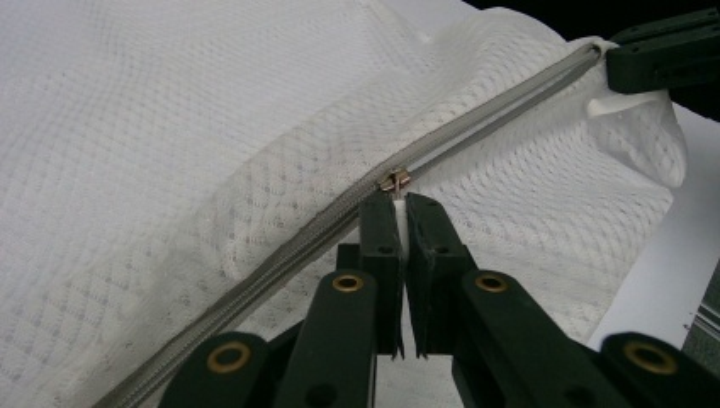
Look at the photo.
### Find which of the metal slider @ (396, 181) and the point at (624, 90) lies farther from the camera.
point at (624, 90)

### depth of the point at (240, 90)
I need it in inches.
8.6

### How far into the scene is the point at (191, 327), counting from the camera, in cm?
10.0

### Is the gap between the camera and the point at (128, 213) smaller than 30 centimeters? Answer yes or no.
yes

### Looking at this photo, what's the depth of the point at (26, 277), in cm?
13.3

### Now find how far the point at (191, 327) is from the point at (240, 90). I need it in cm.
15.8

